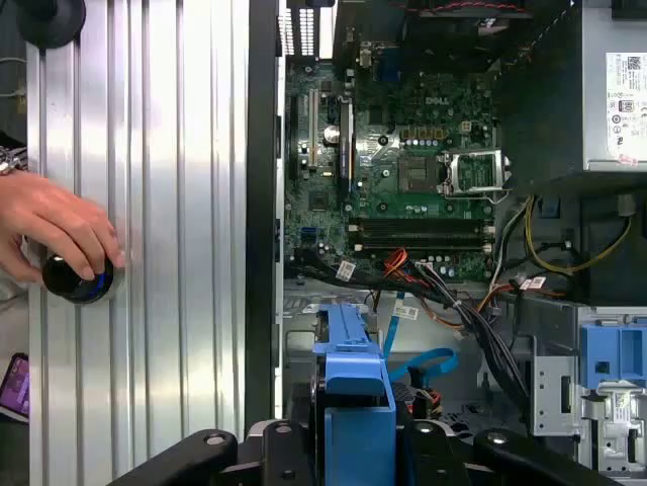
Q: What's the camera's distance to the point at (x=416, y=25)? Give it in cm.
A: 35 centimetres.
Q: How far is the black knob @ (x=76, y=280) to the point at (x=83, y=255)? Give it in cm.
A: 4 centimetres.
Q: How far is the ribbed table @ (x=171, y=203) from the point at (x=488, y=108)? Give it in cm.
A: 38 centimetres.
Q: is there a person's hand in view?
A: Yes, on the left.
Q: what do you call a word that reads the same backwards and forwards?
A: It's called a palindrome.
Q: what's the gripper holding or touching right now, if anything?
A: Looks like a blue plastic part, at the bottom centre.
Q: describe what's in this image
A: An opened desktop PC with its circuit board and cables exposed sits beside a ribbed metal surface, where a hand holds a round black object, with gripper parts at the bottom.
Q: What is the distance between the camera and the point at (x=117, y=450)? Give it in cm.
A: 46 centimetres.
